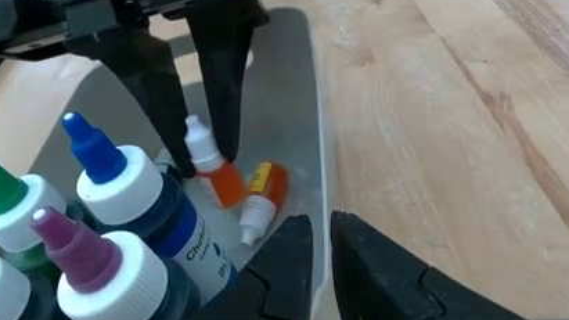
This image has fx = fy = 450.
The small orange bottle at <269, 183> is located 13.4 cm from the end effector's fingertips.
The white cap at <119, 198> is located 7.6 cm from the end effector's fingertips.
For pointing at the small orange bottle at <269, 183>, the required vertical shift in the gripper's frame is down.
